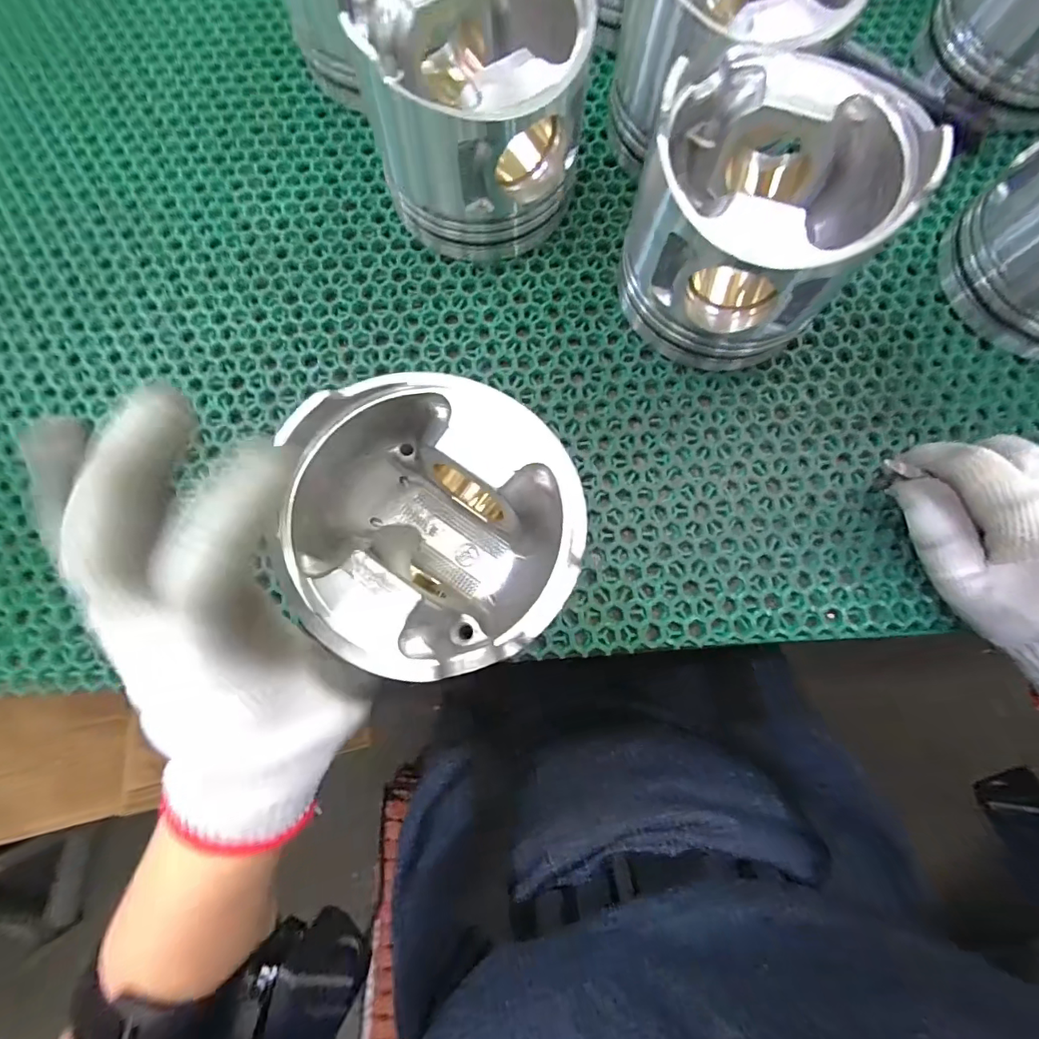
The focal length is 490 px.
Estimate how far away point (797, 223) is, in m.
0.194
